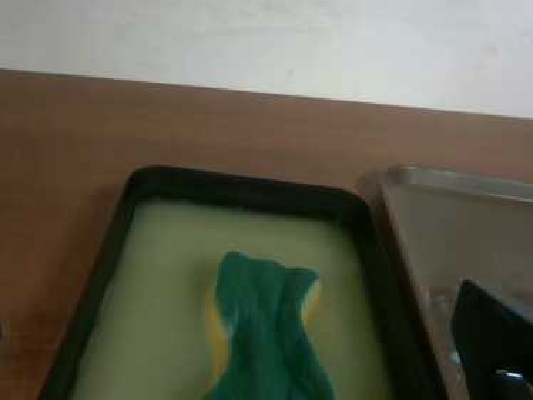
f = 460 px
Find the left/right offset of the green sponge relative to the tips of the gripper. Measure in cm.

1.9 to the right

How much more must the gripper move forward for its fingers to be level with the green sponge? Measure in cm. Digits only.

13.5

